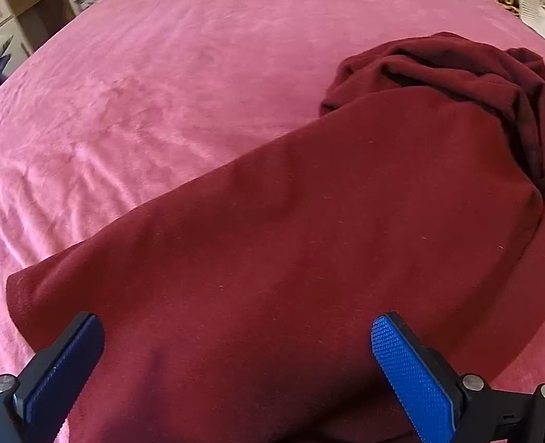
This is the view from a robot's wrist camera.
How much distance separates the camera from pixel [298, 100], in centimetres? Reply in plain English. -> From the viewpoint of this photo, pixel [298, 100] is 26 centimetres away.
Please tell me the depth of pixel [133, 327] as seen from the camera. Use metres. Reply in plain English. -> In camera coordinates, pixel [133, 327] has a depth of 0.15 metres.
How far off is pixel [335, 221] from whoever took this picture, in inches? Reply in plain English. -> From the lens, pixel [335, 221] is about 7 inches away.
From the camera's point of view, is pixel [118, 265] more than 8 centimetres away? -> yes
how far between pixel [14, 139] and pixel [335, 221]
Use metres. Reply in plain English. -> As the crow flies, pixel [14, 139] to pixel [335, 221] is 0.42 metres.
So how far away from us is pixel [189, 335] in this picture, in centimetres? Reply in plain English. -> Pixel [189, 335] lies at roughly 14 centimetres from the camera.
